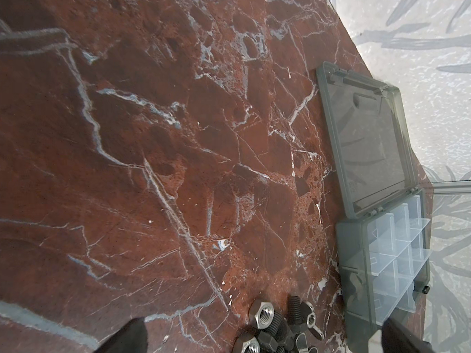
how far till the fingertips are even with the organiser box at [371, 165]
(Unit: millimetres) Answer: The fingertips would draw even with the organiser box at [371, 165] after a forward move of 345 mm.
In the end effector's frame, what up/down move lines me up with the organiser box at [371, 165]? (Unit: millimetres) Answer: The up/down move of the end effector in its own frame that lines it up with the organiser box at [371, 165] is 50 mm down.
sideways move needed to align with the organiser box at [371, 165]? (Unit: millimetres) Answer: The left/right displacement of the organiser box at [371, 165] relative to the tool tip is 197 mm to the right.
